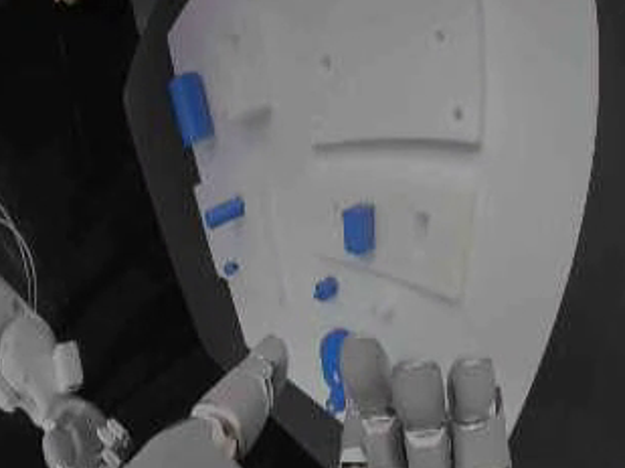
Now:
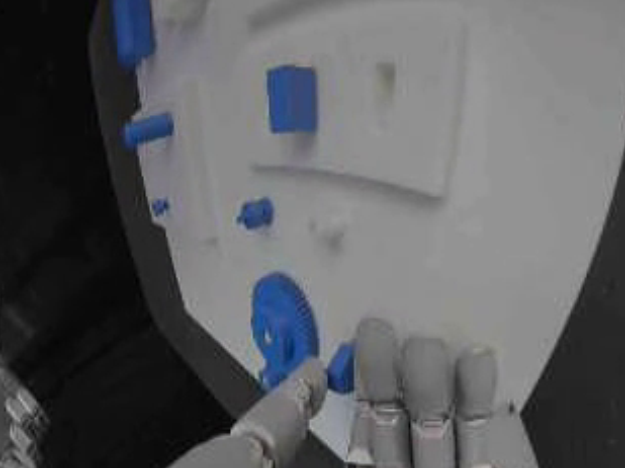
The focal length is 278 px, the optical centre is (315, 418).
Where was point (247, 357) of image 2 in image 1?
[313, 389]
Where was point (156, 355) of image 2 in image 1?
[205, 381]
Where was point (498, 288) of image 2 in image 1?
[495, 352]
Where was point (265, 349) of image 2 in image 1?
[332, 384]
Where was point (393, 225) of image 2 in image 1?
[427, 311]
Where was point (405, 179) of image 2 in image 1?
[434, 288]
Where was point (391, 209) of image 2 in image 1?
[426, 301]
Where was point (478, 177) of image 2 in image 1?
[479, 286]
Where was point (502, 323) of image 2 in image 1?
[499, 373]
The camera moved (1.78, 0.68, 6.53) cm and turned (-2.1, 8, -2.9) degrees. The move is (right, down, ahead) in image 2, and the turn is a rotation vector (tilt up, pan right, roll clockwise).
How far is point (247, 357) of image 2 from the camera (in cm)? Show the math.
In image 1: (313, 389)
Lens distortion: too large to triangulate
Depth by eye ≈ 27.1 cm
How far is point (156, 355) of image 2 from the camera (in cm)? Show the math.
In image 1: (205, 381)
Lens distortion: too large to triangulate
Depth by eye ≈ 103.1 cm
